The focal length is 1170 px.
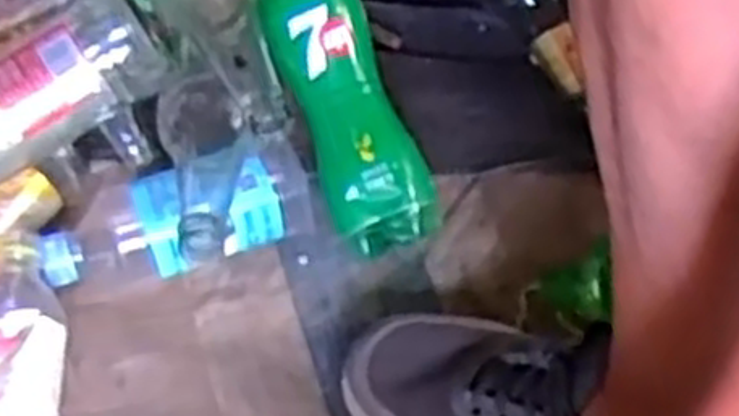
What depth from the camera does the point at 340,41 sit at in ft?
2.372

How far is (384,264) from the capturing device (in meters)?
0.760

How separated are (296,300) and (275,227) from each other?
5.1 centimetres

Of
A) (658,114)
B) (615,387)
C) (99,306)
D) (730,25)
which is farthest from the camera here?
(99,306)

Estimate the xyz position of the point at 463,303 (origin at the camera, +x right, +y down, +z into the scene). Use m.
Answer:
(0.060, 0.061, 0.742)

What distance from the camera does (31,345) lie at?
0.668 metres

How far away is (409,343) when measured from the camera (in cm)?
69.2

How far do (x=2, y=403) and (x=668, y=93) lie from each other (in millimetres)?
421

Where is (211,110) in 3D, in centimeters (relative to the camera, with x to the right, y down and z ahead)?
(-9.3, -5.7, 69.3)

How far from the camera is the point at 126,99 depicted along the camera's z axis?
704mm

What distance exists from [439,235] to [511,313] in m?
0.071

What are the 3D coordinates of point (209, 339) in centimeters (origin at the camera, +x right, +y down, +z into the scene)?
(-10.0, 8.2, 73.2)

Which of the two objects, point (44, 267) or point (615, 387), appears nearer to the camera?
point (615, 387)

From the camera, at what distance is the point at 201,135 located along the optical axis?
0.696 meters

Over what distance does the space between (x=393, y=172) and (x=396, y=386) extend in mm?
132

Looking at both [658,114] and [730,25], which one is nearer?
[730,25]

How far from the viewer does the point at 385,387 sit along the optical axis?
0.680m

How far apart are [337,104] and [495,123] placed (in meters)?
0.128

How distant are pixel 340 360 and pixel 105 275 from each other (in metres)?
0.158

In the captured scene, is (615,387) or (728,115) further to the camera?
(615,387)

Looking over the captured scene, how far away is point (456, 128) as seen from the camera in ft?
2.631

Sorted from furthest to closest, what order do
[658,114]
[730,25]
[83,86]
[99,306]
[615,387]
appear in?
[99,306]
[83,86]
[615,387]
[658,114]
[730,25]

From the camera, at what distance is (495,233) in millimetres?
766
